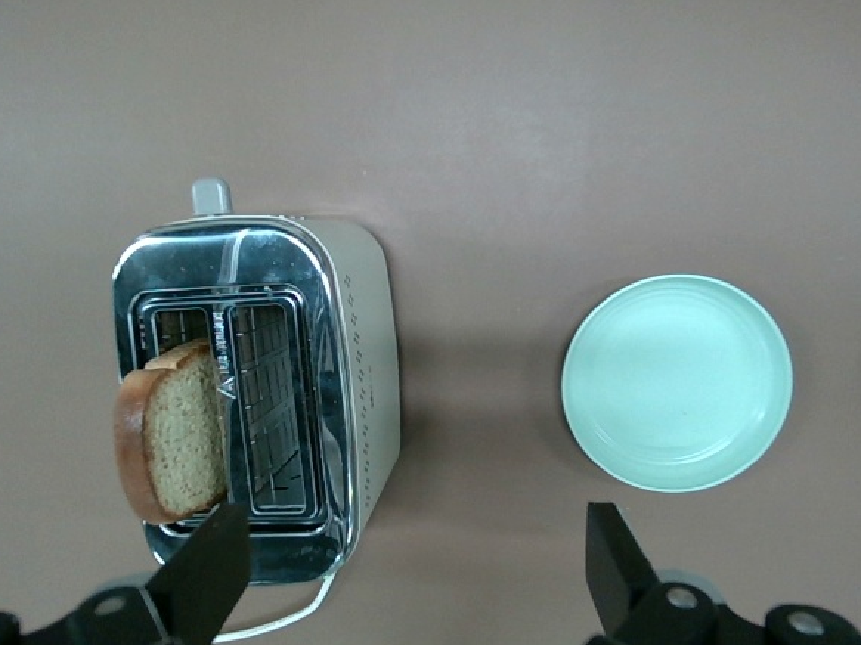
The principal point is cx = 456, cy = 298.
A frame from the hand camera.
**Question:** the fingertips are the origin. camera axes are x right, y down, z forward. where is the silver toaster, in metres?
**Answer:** -0.056, -0.009, 0.215

